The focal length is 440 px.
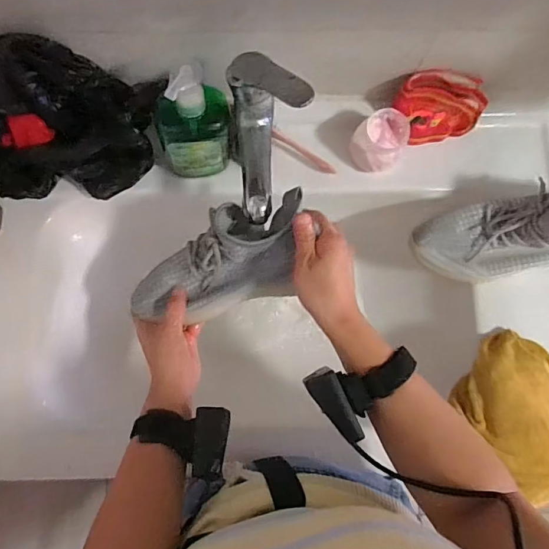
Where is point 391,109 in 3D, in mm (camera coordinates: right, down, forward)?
(139, -198, 565)

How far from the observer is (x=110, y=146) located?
0.534m

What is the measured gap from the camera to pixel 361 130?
0.566m

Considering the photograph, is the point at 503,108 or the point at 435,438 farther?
the point at 503,108

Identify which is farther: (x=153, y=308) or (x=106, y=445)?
(x=106, y=445)

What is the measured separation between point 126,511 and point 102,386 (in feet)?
0.815

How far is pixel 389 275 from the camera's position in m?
0.657

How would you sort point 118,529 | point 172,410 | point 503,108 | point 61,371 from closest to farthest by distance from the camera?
1. point 118,529
2. point 172,410
3. point 61,371
4. point 503,108

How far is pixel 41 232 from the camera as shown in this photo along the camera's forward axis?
1.813 ft

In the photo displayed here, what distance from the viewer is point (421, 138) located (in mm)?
613

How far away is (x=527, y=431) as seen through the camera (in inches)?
19.84

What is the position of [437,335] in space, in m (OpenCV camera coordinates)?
(0.219, 0.084, 0.615)

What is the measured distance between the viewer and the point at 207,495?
42.2 centimetres

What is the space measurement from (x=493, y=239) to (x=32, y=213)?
0.575 meters

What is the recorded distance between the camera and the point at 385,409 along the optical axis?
411 millimetres

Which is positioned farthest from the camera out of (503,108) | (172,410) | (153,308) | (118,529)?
(503,108)

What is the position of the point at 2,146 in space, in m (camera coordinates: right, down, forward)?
(-0.329, -0.155, 0.518)

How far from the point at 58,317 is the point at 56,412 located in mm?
124

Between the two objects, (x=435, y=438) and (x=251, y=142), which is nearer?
(x=435, y=438)

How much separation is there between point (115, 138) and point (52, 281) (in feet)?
0.663

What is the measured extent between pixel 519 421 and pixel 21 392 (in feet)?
1.935

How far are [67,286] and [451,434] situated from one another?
19.14 inches

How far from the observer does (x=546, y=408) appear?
0.520 metres
